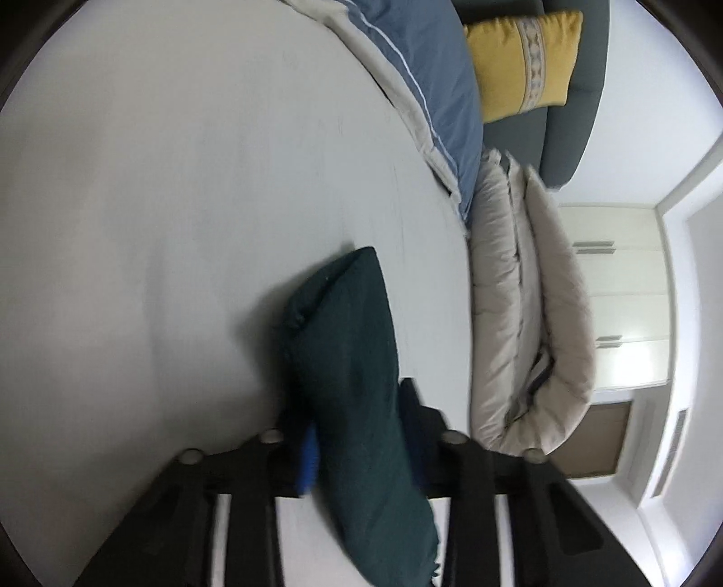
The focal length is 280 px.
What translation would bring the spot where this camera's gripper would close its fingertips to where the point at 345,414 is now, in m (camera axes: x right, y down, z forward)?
(-0.007, 0.007, -0.024)

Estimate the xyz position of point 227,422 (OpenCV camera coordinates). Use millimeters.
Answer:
(-46, 38, 82)

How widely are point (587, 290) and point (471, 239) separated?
0.35 m

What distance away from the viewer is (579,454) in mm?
1942

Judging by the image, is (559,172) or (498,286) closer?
(498,286)

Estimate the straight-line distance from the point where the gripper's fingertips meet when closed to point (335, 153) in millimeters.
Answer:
136

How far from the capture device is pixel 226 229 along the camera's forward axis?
0.285ft

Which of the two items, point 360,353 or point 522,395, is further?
point 522,395

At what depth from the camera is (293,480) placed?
0.06 metres

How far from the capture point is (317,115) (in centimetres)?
13.6

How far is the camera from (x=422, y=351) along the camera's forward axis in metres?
0.28

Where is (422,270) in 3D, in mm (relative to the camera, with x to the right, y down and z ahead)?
(67, -46, 297)

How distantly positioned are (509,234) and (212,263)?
70.4 cm

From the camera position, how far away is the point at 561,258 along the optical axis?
1.882 feet

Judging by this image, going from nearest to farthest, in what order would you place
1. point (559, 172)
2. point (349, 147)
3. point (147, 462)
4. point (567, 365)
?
point (147, 462) < point (349, 147) < point (567, 365) < point (559, 172)

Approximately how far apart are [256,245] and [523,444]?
2.366 feet

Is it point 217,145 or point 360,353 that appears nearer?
point 217,145

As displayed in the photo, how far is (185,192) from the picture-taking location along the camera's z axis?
71 mm

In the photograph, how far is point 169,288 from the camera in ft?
0.22

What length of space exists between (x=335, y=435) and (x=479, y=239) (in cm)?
65.4

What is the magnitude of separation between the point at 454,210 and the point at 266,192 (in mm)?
548

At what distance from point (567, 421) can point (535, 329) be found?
0.861ft

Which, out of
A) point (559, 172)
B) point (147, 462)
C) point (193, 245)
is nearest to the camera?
point (147, 462)

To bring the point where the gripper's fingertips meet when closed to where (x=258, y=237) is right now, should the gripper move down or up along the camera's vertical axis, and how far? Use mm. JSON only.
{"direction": "up", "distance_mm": 64}

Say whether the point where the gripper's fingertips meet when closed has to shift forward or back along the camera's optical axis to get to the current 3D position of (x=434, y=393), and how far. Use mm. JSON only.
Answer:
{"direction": "forward", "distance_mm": 194}

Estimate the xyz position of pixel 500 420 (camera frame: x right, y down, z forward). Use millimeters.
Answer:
(344, 270, 587)

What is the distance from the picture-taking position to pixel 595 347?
1.665 feet
